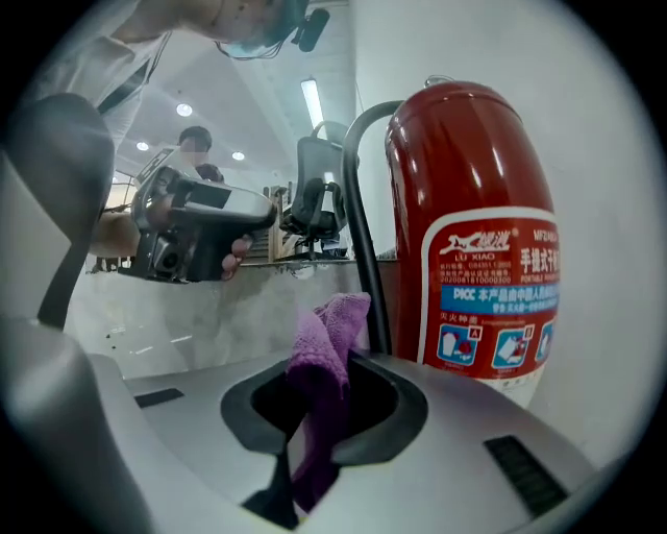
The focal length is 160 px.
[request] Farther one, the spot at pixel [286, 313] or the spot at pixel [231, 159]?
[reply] spot at pixel [231, 159]
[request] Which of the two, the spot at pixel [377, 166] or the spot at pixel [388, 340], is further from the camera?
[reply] spot at pixel [377, 166]
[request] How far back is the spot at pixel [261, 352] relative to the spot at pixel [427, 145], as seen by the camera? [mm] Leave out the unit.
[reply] 141
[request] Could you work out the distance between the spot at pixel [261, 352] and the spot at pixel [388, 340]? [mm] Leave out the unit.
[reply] 206
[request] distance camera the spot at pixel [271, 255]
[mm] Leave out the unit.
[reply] 2040
